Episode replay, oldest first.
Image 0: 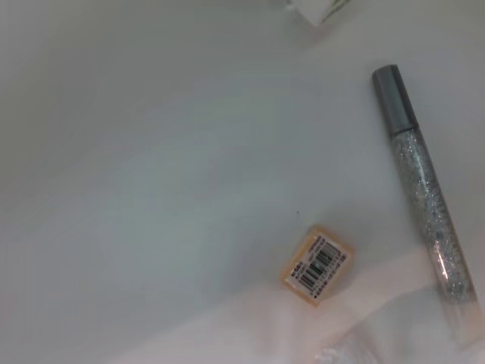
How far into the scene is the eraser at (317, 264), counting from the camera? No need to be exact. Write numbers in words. Twenty-one centimetres
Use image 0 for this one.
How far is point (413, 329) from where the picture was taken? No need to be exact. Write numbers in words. Twenty-one centimetres
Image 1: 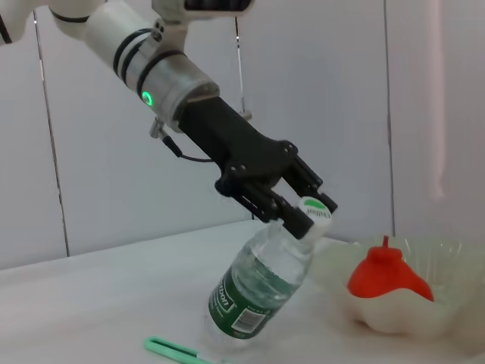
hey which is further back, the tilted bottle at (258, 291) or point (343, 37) Point (343, 37)
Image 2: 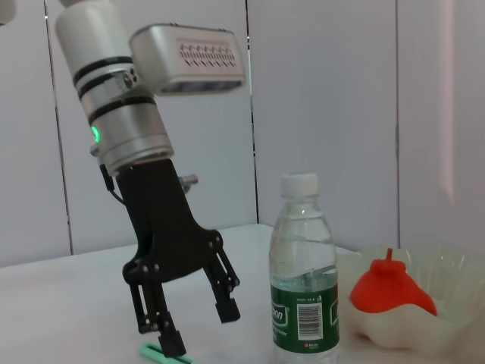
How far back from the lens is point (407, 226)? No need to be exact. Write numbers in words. Seventy centimetres
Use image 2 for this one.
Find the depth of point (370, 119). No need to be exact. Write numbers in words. Seventy-three centimetres
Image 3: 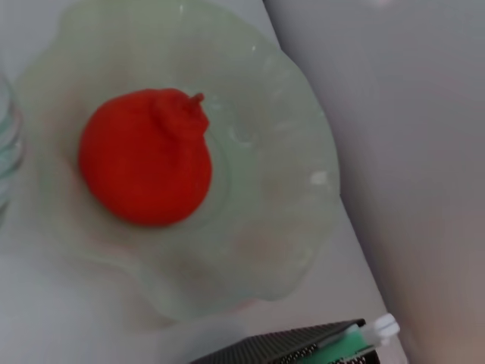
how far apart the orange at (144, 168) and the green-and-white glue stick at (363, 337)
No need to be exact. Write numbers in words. Fifteen centimetres
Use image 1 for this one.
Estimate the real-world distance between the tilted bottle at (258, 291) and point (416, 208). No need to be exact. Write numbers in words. Thirty-nine centimetres
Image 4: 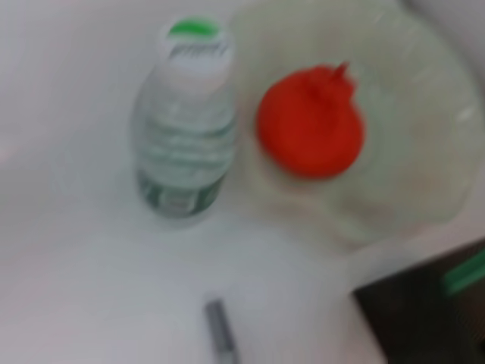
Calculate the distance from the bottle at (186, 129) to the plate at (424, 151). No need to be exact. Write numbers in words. Twenty-four centimetres
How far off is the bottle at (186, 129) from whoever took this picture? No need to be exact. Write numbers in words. Twenty-two centimetres
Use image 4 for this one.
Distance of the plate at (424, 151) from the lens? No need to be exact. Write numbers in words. Thirty-eight centimetres
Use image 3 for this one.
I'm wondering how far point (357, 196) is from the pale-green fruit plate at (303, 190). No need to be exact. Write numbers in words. Ten centimetres
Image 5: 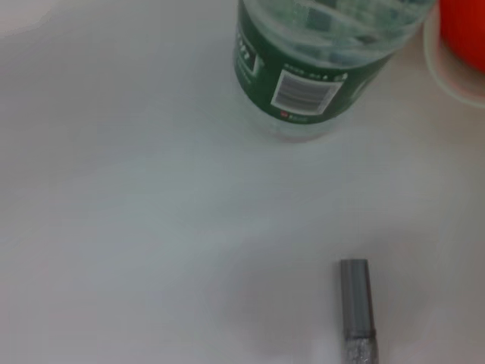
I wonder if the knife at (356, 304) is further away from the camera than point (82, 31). No
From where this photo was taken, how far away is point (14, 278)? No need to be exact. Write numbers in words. Twenty centimetres
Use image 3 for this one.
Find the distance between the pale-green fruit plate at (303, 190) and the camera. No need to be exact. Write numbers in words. Thirty-four centimetres
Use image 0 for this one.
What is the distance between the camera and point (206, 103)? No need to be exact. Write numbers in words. Twenty-three centimetres
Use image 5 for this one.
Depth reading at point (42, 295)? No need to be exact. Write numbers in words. Twenty centimetres
